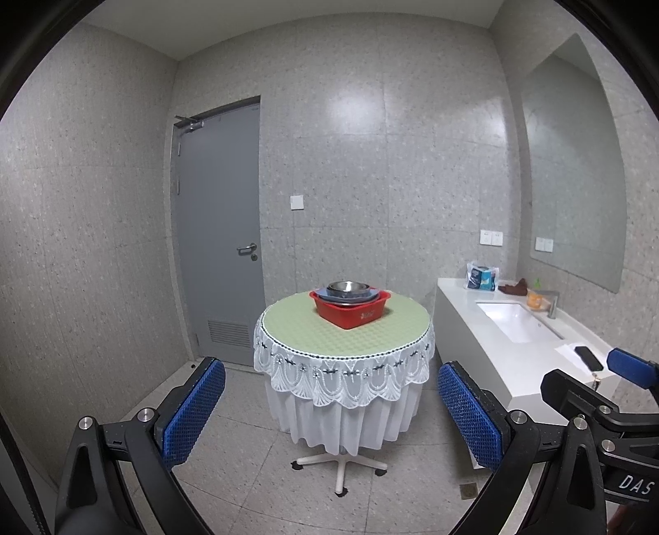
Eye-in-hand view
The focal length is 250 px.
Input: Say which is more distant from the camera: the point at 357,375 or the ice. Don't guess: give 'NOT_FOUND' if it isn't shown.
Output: NOT_FOUND
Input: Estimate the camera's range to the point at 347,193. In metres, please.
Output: 1.53
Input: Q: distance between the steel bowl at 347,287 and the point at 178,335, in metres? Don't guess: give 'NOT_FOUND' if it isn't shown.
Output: 1.84
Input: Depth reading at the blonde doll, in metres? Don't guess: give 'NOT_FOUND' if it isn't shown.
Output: NOT_FOUND
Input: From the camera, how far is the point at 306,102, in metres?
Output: 1.43
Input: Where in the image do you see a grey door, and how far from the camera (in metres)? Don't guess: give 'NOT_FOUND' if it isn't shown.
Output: 218,230, 1.74 m
